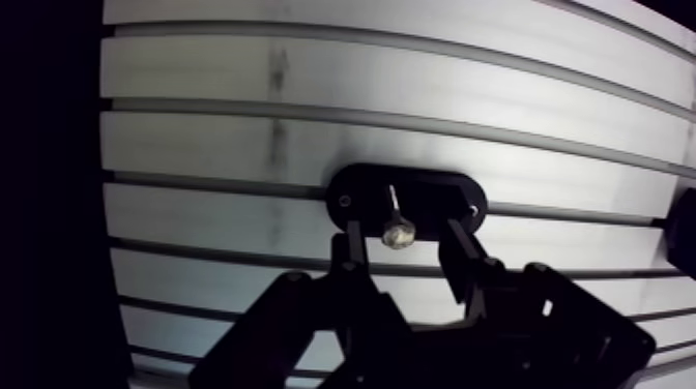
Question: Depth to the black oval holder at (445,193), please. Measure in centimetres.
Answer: 24.1 cm.

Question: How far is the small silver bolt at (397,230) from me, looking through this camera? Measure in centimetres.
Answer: 19.8 cm.

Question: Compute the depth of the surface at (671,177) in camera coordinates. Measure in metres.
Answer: 0.250 m.

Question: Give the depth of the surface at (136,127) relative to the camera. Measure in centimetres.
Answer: 23.4 cm.

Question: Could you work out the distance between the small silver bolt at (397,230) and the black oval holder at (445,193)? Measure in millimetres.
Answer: 61 mm.

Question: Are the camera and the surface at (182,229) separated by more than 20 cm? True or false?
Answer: True.

